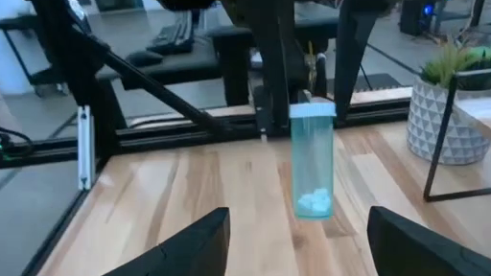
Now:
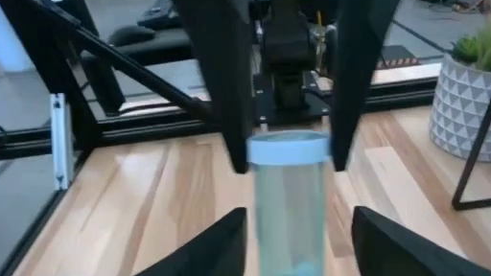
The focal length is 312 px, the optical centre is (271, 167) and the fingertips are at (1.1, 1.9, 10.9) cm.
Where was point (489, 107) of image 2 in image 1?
[445, 115]
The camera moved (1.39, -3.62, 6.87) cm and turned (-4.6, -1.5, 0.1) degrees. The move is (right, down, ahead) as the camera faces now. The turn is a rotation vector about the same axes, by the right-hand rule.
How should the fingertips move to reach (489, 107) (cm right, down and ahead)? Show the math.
Match in image 1: (445, 115)
Lens distortion: small
With the camera's turn undone = (445, 115) rotated by (4.6, 1.5, -0.1) degrees = (459, 88)
Shift in x = 459 - 489 = -30 px
Pixels from centre = 459 - 271 = 188 px
Depth = (focal length * move right - pixels from centre * move ahead) / shift = (312 * 1.39 - 188 * 6.87) / (-30) = (433.68 - 1291.56) / (-30) = -857.88 / (-30) = 28.6 cm
Right of the camera ~ 20.3 cm
Down from the camera ~ -5.5 cm
Offset = (right, down, depth) - fingertips = (20.3, -5.5, 28.6) - (1.1, 1.9, 10.9) = (19.2, -7.4, 17.7) cm
Between the fingers? no
